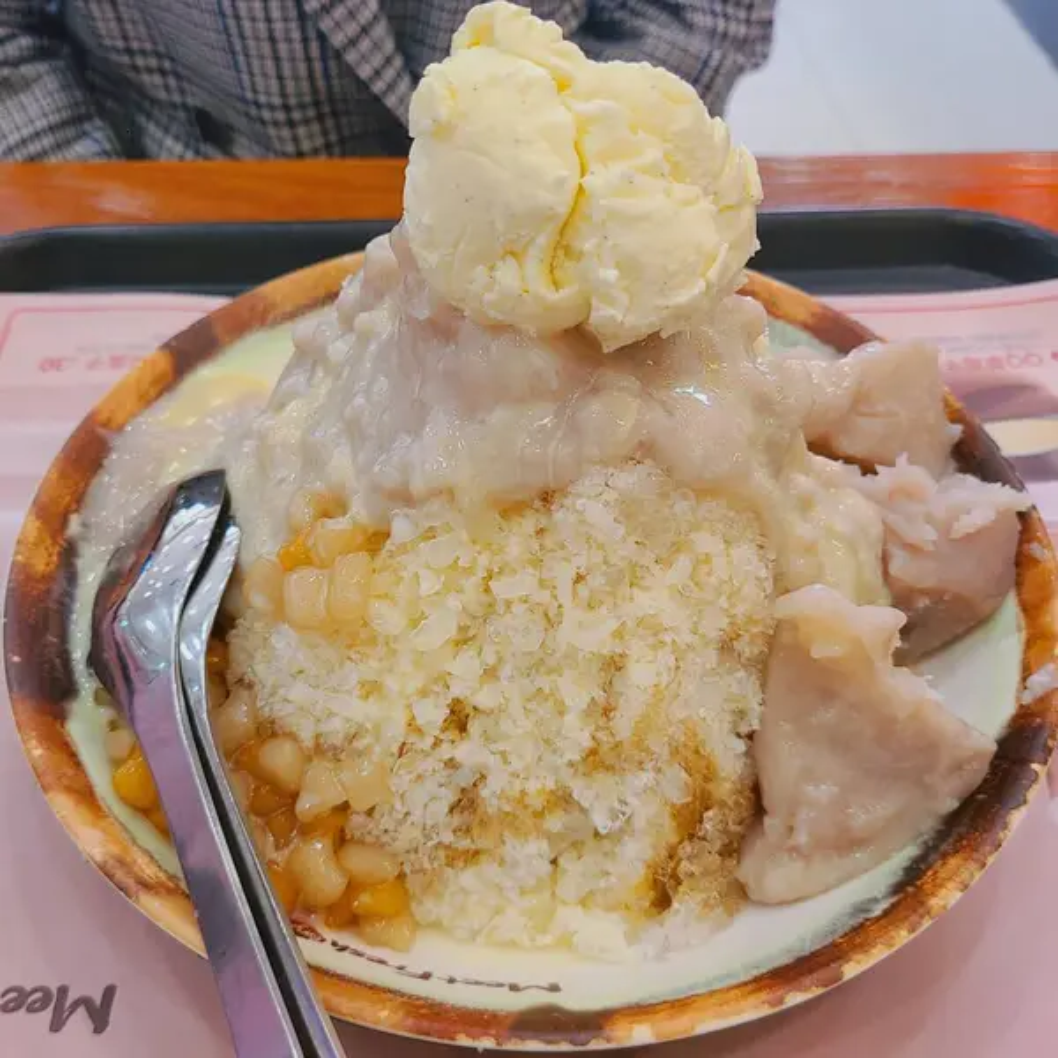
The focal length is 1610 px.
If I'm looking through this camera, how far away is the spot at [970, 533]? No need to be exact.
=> Maybe 33 centimetres.
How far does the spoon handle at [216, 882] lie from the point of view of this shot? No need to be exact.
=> It's 27 centimetres away.
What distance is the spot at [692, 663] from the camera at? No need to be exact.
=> Roughly 31 centimetres.
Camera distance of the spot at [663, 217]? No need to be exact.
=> Somewhere near 28 centimetres.
